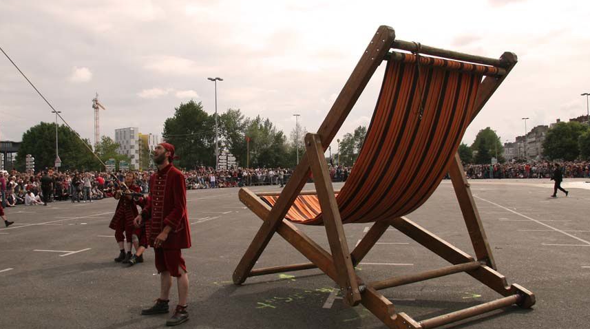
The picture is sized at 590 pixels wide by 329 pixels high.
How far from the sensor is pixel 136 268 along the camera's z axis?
7.34m

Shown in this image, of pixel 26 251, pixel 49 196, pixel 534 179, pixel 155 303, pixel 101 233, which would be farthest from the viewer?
pixel 534 179

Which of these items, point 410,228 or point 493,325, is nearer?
point 493,325

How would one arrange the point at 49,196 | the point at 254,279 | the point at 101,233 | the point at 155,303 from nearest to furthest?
the point at 155,303 < the point at 254,279 < the point at 101,233 < the point at 49,196

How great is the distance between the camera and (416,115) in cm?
421

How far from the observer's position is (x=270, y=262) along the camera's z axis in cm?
748

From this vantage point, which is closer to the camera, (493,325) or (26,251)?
(493,325)

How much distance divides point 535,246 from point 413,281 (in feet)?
16.8

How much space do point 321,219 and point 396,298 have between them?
4.74ft

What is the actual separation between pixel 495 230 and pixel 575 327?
7.17m

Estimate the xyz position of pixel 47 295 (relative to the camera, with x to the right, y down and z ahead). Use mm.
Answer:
(-3072, 1626, 5672)

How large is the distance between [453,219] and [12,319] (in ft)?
38.5

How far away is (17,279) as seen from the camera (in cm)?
659

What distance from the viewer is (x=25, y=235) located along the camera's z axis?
37.7ft

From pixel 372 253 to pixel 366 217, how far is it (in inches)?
135

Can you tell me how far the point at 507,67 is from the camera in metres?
4.73

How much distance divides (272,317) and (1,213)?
12.3 meters

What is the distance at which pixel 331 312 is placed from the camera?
490 centimetres

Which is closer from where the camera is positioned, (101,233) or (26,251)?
(26,251)

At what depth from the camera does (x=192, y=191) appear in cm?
3943

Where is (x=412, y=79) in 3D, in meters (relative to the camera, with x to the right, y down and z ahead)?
(1.03, -0.75, 4.13)

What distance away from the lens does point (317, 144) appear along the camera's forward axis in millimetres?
4342

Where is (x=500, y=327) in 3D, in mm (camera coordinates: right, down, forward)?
(1873, 1495, 4353)
